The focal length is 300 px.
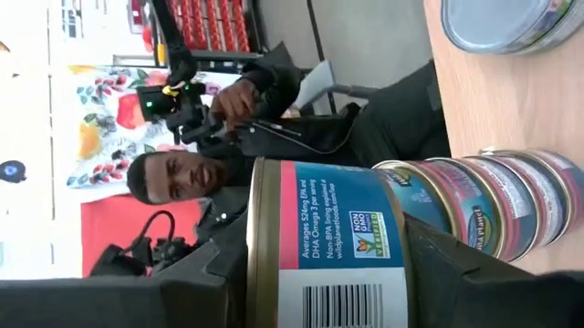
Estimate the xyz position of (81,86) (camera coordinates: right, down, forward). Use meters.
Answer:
(-1.093, -0.411, 1.495)

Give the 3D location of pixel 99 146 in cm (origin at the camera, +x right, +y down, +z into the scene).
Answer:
(-96.2, -10.0, 143.5)

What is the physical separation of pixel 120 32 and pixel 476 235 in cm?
380.3

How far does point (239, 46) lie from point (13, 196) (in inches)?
91.83

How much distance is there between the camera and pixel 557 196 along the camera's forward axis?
0.639ft

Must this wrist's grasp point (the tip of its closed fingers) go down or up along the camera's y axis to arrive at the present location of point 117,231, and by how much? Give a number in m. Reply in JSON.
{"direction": "down", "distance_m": 0.293}

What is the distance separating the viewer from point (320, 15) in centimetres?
214.7

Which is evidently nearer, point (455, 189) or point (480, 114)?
point (455, 189)

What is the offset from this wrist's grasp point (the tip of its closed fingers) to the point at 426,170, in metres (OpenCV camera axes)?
(0.060, -0.016, 0.050)

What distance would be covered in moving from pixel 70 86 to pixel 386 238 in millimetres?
1876

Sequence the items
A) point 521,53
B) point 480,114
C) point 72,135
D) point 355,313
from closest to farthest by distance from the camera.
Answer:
1. point 355,313
2. point 521,53
3. point 480,114
4. point 72,135

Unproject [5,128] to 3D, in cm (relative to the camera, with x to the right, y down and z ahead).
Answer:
(-252.3, -32.8, 255.4)

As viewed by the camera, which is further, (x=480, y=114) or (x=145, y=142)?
(x=145, y=142)

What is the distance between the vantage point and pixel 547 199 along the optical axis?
0.19 metres

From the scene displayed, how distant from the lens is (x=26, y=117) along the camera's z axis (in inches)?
103.25

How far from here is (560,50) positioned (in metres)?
0.24

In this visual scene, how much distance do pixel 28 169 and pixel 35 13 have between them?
62.56 inches

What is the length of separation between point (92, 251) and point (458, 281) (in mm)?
1696

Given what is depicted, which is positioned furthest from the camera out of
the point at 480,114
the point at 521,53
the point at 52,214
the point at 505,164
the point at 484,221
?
the point at 52,214

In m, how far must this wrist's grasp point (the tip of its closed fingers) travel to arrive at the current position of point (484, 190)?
0.11

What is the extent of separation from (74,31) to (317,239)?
3.94 meters

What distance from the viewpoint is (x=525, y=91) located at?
26.2cm

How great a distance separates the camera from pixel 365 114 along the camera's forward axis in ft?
2.78

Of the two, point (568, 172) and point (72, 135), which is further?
point (72, 135)

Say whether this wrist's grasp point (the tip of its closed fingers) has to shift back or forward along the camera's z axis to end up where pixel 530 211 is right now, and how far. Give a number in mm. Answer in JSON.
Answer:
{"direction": "forward", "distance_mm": 66}

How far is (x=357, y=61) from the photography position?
1811 mm

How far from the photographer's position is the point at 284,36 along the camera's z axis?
2.76 meters
